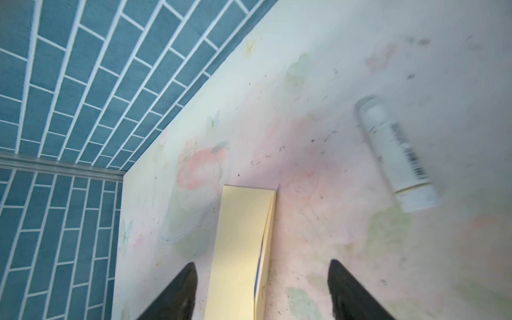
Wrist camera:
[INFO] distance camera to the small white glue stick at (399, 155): 14.9cm
